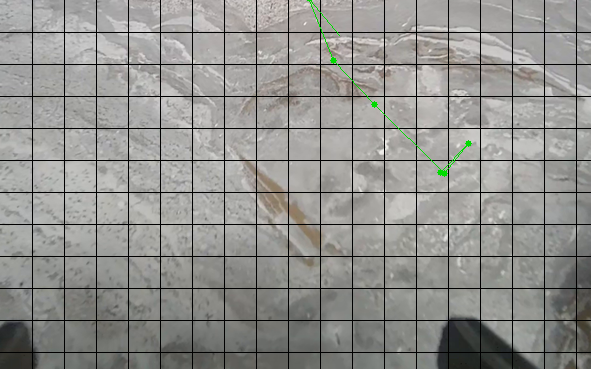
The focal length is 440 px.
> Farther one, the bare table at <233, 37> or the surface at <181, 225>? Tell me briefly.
Farther: the bare table at <233, 37>
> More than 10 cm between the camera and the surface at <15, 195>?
Yes.
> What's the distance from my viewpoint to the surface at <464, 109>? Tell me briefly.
Somewhere near 21.3 cm.
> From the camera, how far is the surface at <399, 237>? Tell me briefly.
The surface at <399, 237> sits about 18.0 cm away.
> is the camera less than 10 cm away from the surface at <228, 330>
No.
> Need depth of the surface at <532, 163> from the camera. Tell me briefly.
Roughly 20.1 cm.
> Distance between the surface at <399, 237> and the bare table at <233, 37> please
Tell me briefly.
Estimated: 12.5 cm.
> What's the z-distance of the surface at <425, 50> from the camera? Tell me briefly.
Estimated at 23.0 cm.
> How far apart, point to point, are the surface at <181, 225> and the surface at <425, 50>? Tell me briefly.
Just about 14.9 cm.
